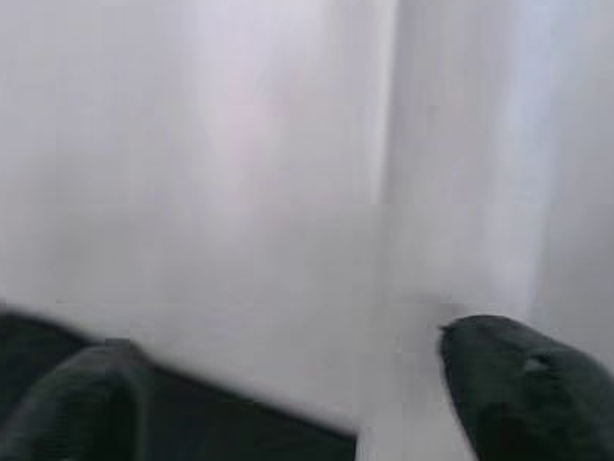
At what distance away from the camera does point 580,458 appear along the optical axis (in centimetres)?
6.4

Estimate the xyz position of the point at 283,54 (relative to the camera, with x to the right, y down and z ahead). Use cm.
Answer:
(-1.7, -12.0, 43.8)

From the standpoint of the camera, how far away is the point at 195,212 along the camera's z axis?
0.508 m

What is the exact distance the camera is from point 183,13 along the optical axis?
0.460 metres

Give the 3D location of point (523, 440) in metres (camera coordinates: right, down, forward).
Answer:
(0.025, 0.024, 0.072)

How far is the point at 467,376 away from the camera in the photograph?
0.285 ft

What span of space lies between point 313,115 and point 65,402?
385mm

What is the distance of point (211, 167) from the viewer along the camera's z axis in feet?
1.608

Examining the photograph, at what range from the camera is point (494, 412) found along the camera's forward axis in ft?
0.257

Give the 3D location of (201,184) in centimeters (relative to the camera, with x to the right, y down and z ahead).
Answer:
(-8.4, -3.6, 49.8)

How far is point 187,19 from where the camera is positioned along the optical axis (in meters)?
0.460

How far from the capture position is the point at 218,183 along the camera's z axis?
0.491m

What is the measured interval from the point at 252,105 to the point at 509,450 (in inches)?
16.01

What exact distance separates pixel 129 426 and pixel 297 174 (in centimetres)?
38.5

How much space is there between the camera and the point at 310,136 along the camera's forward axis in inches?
17.61
